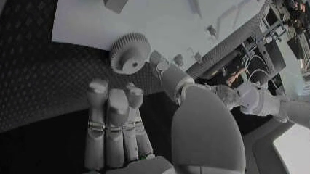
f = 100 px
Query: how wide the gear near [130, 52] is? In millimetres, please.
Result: ~59mm
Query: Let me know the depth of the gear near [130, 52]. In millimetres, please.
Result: ~115mm
